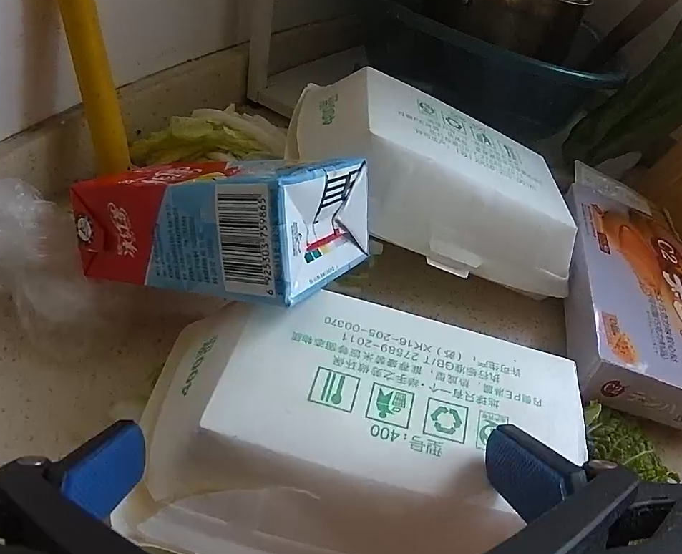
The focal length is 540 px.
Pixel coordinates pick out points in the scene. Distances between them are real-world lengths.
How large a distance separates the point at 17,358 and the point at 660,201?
43.3 cm

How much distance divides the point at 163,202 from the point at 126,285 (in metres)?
0.054

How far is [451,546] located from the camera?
14.0 cm

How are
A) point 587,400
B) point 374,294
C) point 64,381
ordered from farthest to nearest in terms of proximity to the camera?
1. point 374,294
2. point 587,400
3. point 64,381

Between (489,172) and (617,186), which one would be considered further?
(617,186)

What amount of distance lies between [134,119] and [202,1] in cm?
8.5

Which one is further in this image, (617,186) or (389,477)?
(617,186)

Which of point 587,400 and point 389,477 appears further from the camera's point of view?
point 587,400

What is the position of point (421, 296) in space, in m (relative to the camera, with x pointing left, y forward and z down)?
(-0.040, 0.267, 0.010)

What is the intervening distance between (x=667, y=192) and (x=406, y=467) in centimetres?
33.9

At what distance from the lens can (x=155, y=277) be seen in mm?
188

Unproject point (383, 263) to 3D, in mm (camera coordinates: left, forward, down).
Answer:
(-22, 276, -7)

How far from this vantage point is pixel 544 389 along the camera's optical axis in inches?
6.47

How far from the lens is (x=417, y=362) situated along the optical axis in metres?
0.165

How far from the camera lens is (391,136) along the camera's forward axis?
0.224 meters

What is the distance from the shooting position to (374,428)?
0.148 m

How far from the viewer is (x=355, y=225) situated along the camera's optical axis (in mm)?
205

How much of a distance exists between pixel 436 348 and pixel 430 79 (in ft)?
0.743

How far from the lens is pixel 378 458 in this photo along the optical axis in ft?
0.467

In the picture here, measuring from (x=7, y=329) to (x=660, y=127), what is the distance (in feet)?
1.319

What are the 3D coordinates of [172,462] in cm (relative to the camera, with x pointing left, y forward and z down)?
(4.9, 14.5, 5.4)

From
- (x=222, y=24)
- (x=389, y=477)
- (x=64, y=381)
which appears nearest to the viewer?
(x=389, y=477)

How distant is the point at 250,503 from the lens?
0.465ft
